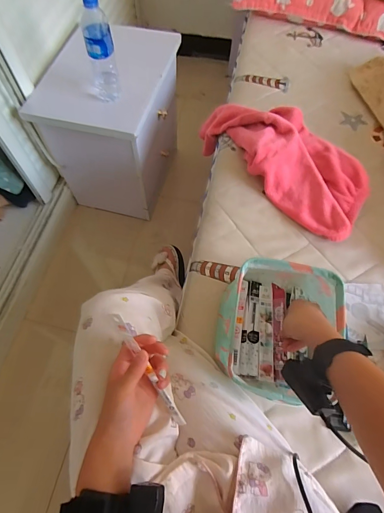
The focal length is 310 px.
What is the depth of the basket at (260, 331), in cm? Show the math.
Edge pixels: (282, 260), (282, 402)
Actual span across the line of sight ≈ 23.7 cm
Span in pixels = 402 − 260 = 142 px
Depth = focal length × actual span ÷ span in pixels = 310 × 23.7 ÷ 142 = 51.7 cm
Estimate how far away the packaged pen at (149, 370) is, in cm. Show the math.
Edge pixels: (116, 314), (179, 425)
Actual span across the line of sight ≈ 15.7 cm
Span in pixels = √((179 − 116)² + (425 − 314)²) = 128 px
Depth = focal length × actual span ÷ span in pixels = 310 × 15.7 ÷ 128 = 38.0 cm
